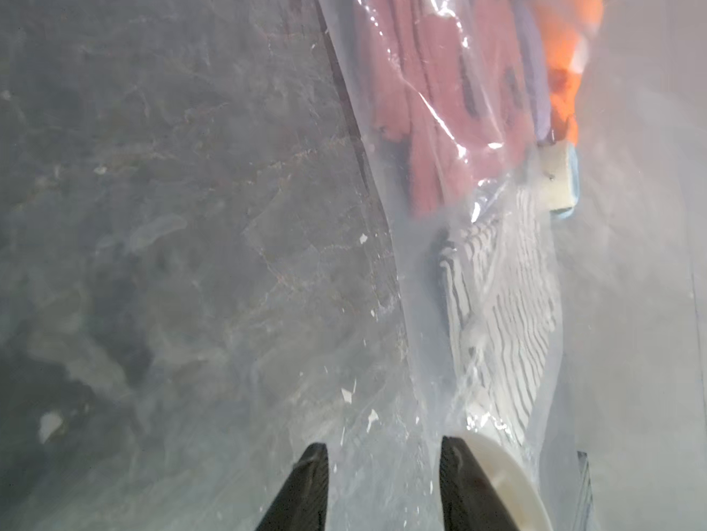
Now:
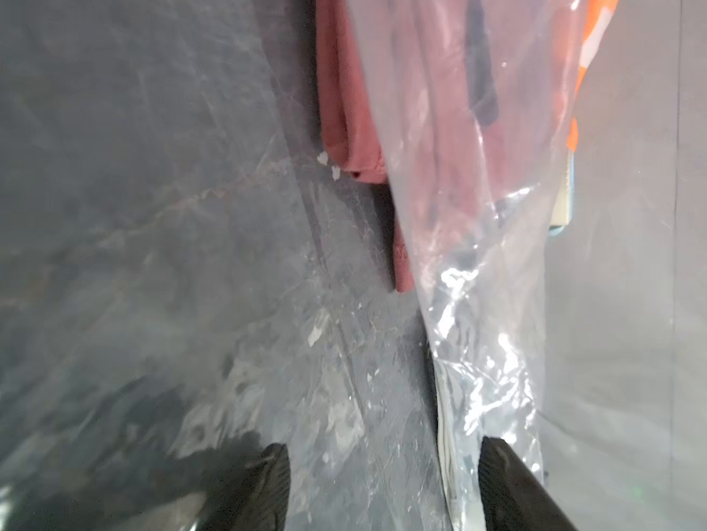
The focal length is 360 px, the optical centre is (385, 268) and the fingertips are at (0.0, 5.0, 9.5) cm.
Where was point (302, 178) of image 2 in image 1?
[356, 147]
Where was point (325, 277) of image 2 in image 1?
[370, 204]
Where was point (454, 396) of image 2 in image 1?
[460, 304]
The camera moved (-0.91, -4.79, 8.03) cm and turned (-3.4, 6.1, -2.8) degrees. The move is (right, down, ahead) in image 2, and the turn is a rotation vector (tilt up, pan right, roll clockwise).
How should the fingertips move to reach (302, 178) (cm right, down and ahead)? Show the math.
In image 1: (356, 147)
Lens distortion: small, but non-square pixels can throw off triangulation
Depth: about 10.8 cm
Right of the camera: about -2.5 cm
Down from the camera: about -2.5 cm
Offset = (right, down, depth) - fingertips = (-2.5, -2.5, 10.8) - (0.0, 5.0, 9.5) = (-2.5, -7.5, 1.3) cm
Would the fingertips close on that exact spot? no
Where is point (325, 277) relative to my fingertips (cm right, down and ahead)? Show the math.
In image 1: (370, 204)
Lens distortion: small, but non-square pixels can throw off triangulation
Depth: about 11.7 cm
Right of the camera = (x - centre x) * depth / focal length = (325 - 385) * 11.7 / 360 = -1.9 cm
Down from the camera = (y - centre y) * depth / focal length = (277 - 268) * 11.7 / 360 = 0.3 cm
Offset = (right, down, depth) - fingertips = (-1.9, 0.3, 11.7) - (0.0, 5.0, 9.5) = (-1.9, -4.7, 2.2) cm
Would the fingertips close on that exact spot? no
